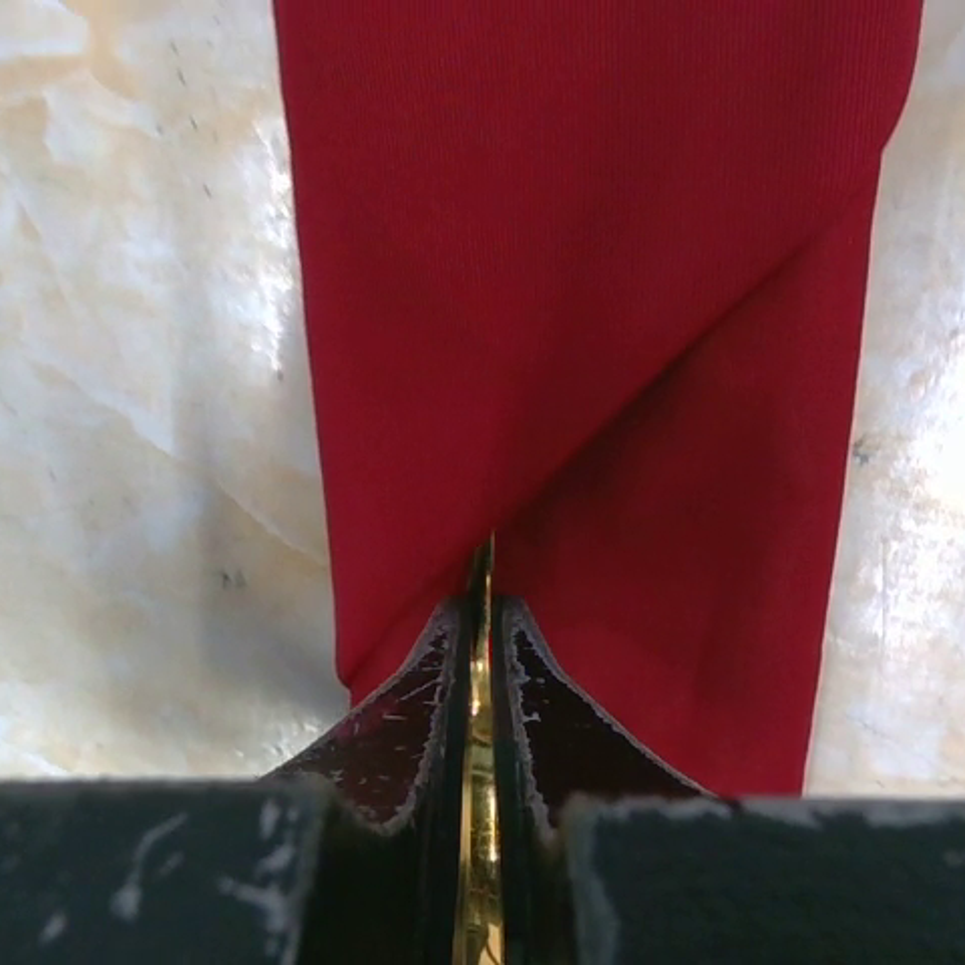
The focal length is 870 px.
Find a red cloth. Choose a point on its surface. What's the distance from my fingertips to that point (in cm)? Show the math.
Where the fingertips would meet: pixel (486, 608), depth ≈ 14.9 cm
Red cloth: pixel (588, 165), depth ≈ 12.4 cm
Ahead = object depth - fingertip depth = 12.4 - 14.9 = -2.5 cm
Right of the fingertips ≈ 1.5 cm
Down from the fingertips ≈ -6.7 cm
Distance = sqrt(ahead^2 + right^2 + down^2) = sqrt((-2.5)^2 + 1.5^2 + (-6.7)^2) = 7.3 cm
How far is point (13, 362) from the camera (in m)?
0.17
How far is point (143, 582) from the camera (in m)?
0.19
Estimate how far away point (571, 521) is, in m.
0.15
